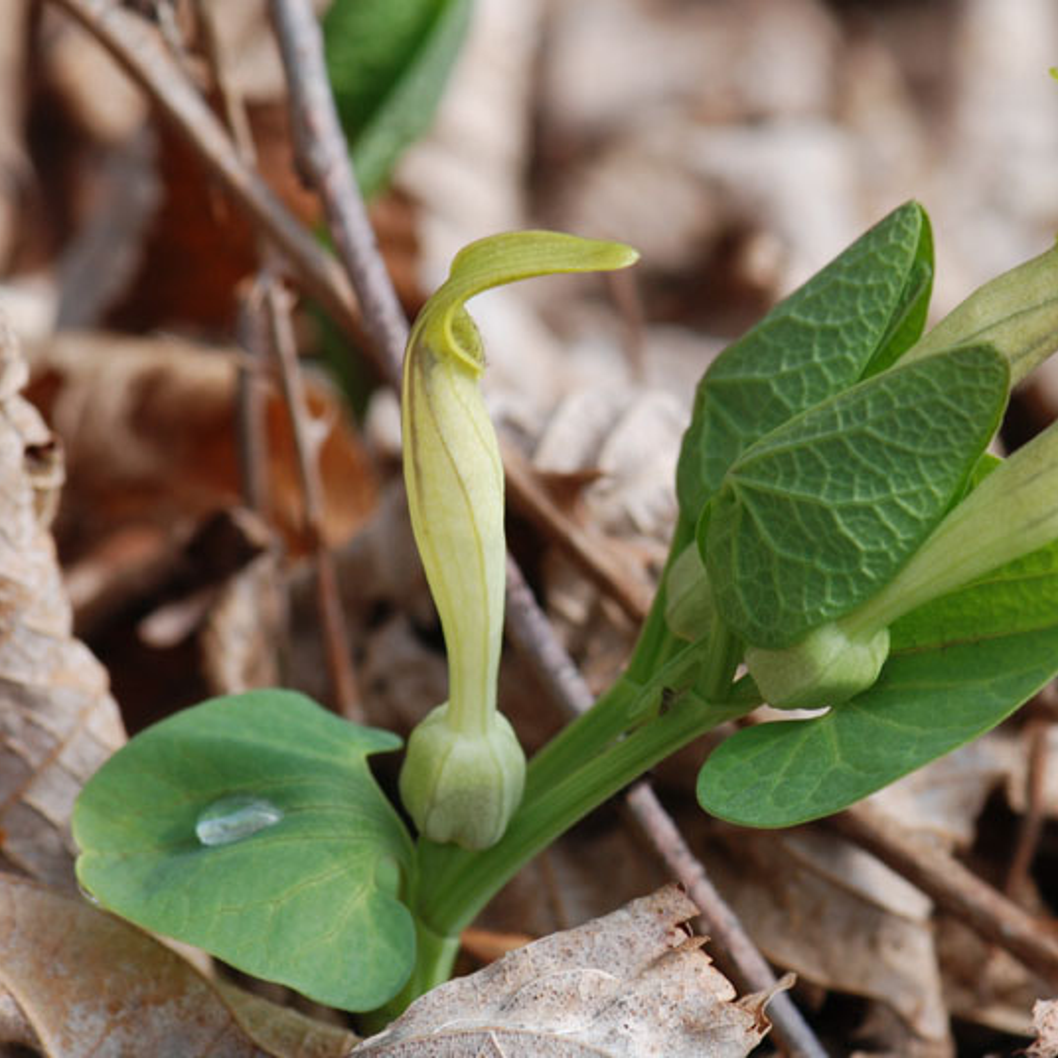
[request] Give an estimate of the overall length of the flower bud at pixel x=466, y=533. Give it in meters.
[reply] About 0.04 metres, I think.
